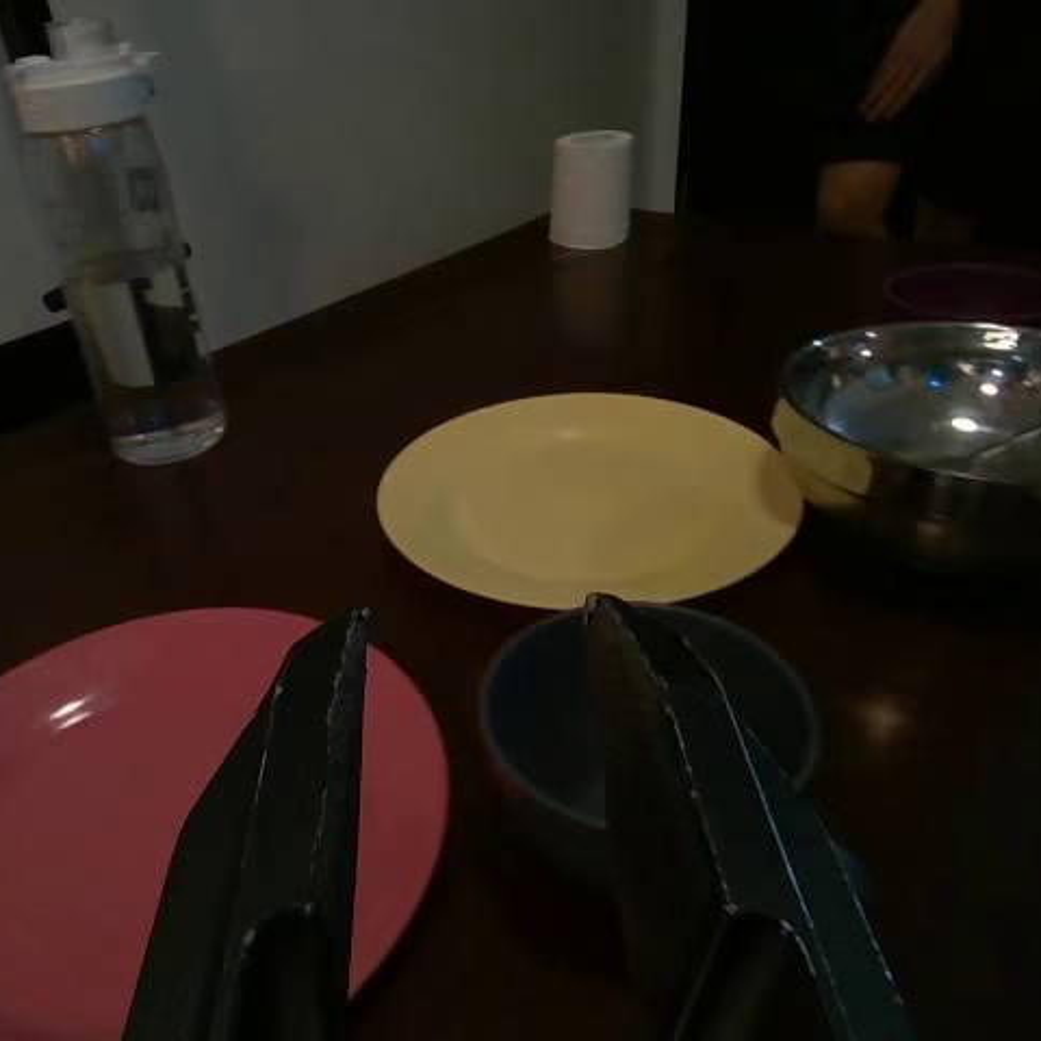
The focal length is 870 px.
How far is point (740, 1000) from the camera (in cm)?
6.4
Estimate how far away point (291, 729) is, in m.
0.081
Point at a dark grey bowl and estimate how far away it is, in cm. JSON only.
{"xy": [538, 725], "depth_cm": 28.1}
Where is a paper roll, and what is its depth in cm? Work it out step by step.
Location: (593, 163)
Opposite edges: (588, 248), (593, 134)
Size in pixels = √((593 - 588)² + (248 - 134)²) = 114 px
Real size ≈ 10.0 cm
Distance from the camera = focal length · real size / size in pixels = 870 · 10.0 / 114 = 76.3 cm
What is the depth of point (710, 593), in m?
0.374
